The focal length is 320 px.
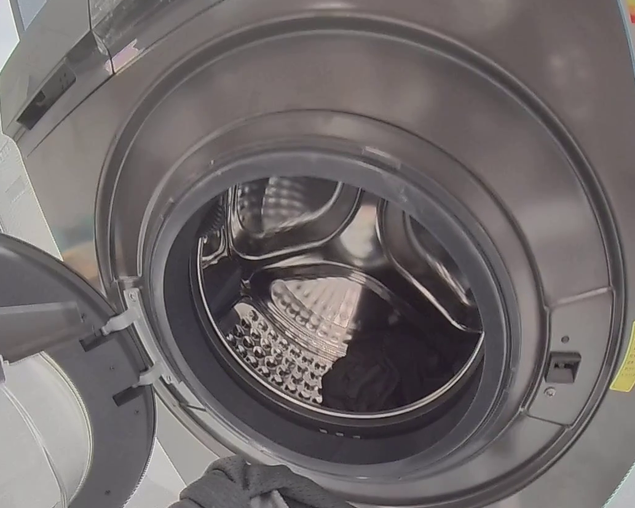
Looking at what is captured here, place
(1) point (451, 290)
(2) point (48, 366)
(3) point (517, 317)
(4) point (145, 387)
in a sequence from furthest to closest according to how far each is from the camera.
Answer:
(1) point (451, 290) > (4) point (145, 387) > (2) point (48, 366) > (3) point (517, 317)

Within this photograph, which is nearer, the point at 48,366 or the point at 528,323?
the point at 528,323

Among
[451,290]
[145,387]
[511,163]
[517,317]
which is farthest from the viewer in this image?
[451,290]

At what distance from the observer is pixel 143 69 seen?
0.631ft

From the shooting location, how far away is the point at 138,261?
27.9 centimetres

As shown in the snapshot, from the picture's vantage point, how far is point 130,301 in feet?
1.001

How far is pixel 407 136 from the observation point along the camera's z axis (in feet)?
0.581

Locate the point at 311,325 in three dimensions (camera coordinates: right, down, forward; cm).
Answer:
(-0.8, 13.4, 59.8)

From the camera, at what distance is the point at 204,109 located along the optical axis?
202 millimetres

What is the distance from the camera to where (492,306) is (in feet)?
0.621

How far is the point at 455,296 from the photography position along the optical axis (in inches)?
19.67

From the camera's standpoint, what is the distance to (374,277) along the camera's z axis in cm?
51.9

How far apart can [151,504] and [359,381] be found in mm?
572

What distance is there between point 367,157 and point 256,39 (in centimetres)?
9.4

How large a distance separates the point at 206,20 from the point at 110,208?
18.5 cm

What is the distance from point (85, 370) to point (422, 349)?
0.423m

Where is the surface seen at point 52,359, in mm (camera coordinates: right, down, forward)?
(-262, 99, 235)

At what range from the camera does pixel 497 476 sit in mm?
226

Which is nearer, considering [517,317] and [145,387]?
[517,317]

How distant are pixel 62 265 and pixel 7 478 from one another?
260 mm

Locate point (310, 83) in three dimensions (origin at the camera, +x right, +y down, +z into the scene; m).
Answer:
(-0.001, -0.098, 0.180)

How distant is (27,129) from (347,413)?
49.8cm
